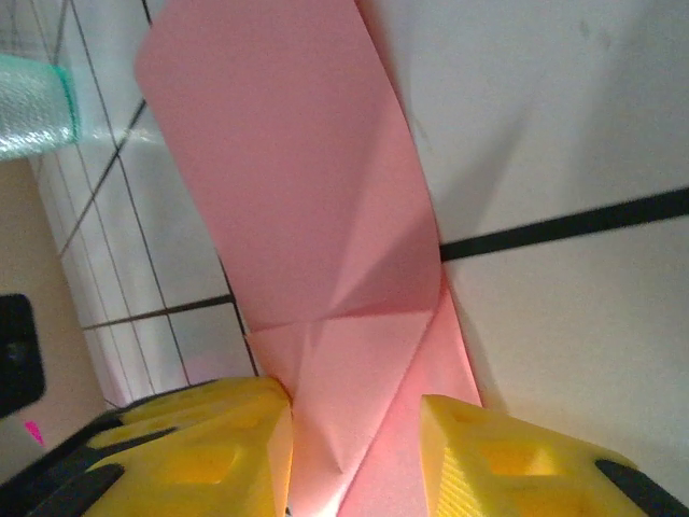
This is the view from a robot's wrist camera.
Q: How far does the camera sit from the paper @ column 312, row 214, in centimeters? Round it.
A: Roughly 12 cm from the viewpoint.
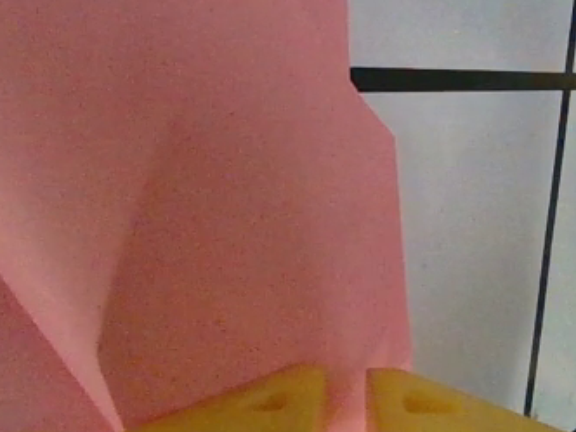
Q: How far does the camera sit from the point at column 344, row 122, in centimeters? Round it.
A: Roughly 10 cm from the viewpoint.
